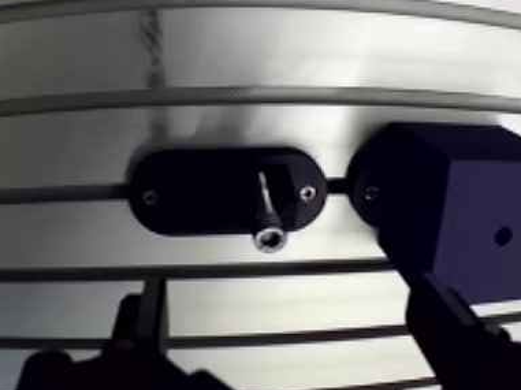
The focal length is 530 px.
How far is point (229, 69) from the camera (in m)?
0.255
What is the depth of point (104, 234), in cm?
29.1
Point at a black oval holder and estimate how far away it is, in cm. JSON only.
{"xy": [196, 192], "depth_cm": 26.4}
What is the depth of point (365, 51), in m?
0.251
